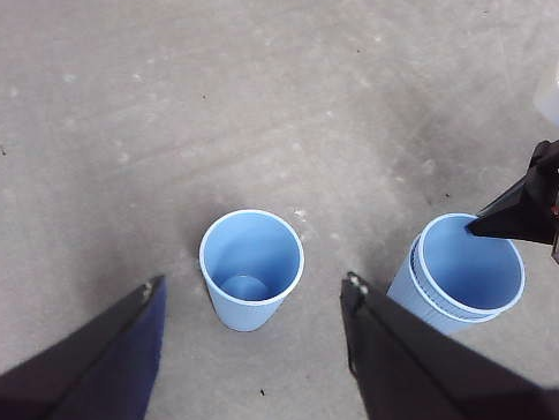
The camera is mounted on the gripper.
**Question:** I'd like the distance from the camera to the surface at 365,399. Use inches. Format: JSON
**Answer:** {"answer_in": 4.7}

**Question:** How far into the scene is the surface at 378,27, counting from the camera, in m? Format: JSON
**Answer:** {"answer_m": 0.743}

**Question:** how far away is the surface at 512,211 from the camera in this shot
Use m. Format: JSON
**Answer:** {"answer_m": 0.401}

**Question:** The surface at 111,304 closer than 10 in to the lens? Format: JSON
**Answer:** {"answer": false}

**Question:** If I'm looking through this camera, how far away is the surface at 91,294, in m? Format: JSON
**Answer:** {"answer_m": 0.498}

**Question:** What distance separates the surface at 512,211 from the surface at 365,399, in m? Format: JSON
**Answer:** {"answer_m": 0.324}

